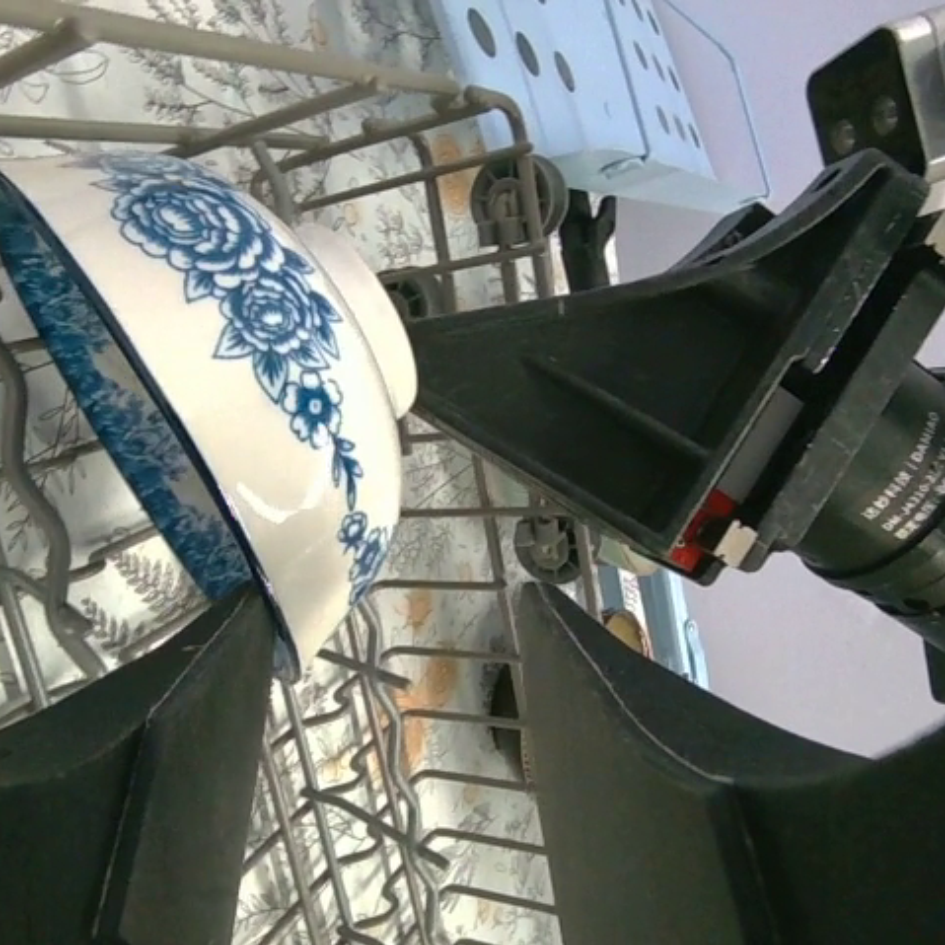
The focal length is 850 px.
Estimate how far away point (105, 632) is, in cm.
23.5
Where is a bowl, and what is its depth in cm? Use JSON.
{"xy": [214, 320], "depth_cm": 13.7}
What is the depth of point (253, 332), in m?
0.141
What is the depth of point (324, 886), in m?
0.309
